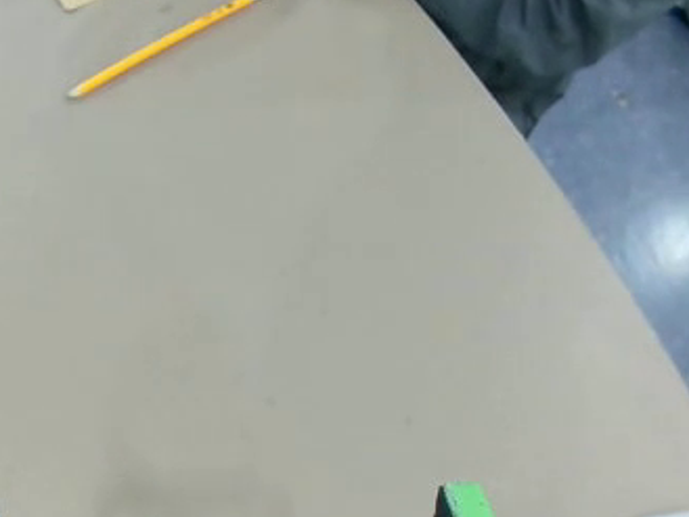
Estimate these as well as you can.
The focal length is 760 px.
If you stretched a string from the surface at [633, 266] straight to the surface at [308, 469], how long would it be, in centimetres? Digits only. 140.5
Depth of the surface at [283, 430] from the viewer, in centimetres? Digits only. 46.0
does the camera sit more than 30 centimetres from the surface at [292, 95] Yes.
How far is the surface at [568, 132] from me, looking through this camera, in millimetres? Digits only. 1764
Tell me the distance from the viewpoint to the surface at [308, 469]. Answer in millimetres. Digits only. 454
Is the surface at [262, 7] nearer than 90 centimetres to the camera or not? Yes.
